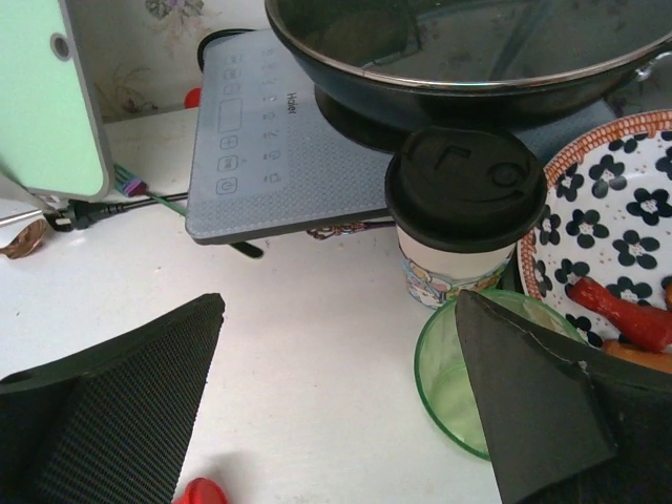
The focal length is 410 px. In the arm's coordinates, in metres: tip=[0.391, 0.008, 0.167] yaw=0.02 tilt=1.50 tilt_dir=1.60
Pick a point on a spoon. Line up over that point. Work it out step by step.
Spoon: at (26, 242)
Spot straight below the gripper: (364, 416)
Offset right in the picture ≈ -0.311 m
Offset up in the picture ≈ 0.161 m
Picture right, in the arm's axes = (cos(yaw), sin(yaw)) = (cos(0.02), sin(0.02)) = (1.000, 0.020)
Picture up, in the arm's axes = (-sin(yaw), cos(yaw)) = (-0.020, 1.000)
Move = offset right × picture right + offset up × picture up = -0.311 × (1.000, 0.020) + 0.161 × (-0.020, 1.000) = (-0.314, 0.155) m
Goal = tip + move = (0.391, 0.008) + (-0.314, 0.155) = (0.077, 0.163) m
Length of the move = √((-0.314)² + 0.155²) = 0.350 m
Lined up to begin with (within 0.02 m)? 0.350 ≥ 0.02, so no
